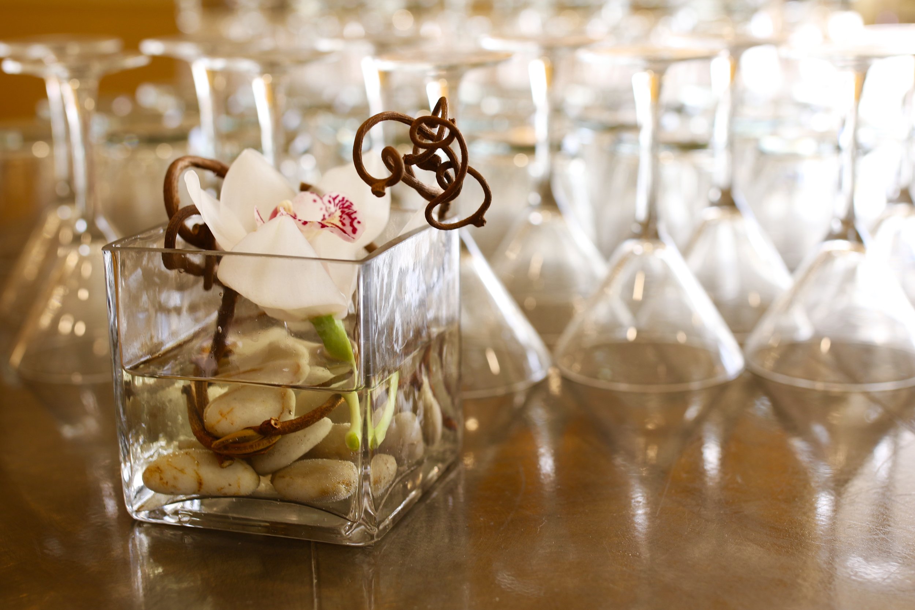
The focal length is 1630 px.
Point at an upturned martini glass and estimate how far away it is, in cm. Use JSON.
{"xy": [481, 291], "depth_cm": 85.1}
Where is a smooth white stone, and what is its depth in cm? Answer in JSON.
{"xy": [198, 475], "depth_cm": 66.1}
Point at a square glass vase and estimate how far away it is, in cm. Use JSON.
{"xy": [286, 384], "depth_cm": 64.4}
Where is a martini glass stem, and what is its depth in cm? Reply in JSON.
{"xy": [847, 165], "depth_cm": 83.4}
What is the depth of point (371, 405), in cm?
65.1
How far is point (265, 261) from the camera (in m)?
0.63
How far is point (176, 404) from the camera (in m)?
0.67
